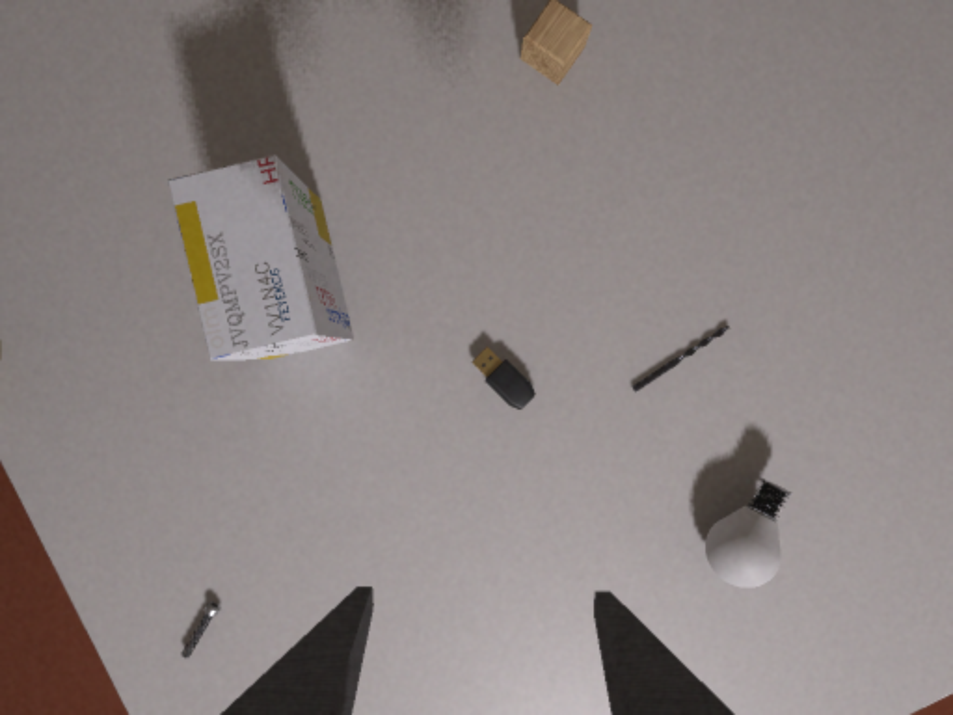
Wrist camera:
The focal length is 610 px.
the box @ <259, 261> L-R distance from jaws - 95 millimeters left.
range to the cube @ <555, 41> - 307 millimeters.
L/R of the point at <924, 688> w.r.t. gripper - Right.
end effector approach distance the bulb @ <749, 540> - 126 millimeters.
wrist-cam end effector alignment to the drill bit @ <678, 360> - 104 millimeters right; 1 millimeter up.
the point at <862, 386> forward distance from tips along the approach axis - 183 millimeters.
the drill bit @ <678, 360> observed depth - 330 millimeters.
